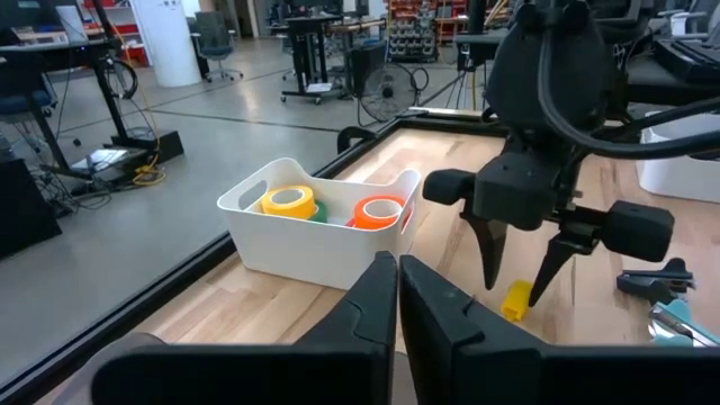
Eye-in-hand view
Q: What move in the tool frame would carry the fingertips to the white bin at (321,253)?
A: left 5.1cm, down 10.6cm, forward 21.4cm
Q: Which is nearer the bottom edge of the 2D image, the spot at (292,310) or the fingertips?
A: the spot at (292,310)
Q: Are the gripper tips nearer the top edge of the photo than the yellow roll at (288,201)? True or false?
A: false
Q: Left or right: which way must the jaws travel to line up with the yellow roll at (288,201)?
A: left
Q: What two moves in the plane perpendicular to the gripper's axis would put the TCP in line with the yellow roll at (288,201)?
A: left 10.3cm, down 9.3cm
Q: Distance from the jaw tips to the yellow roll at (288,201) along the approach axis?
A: roughly 32.3cm
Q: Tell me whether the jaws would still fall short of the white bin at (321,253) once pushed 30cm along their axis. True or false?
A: false
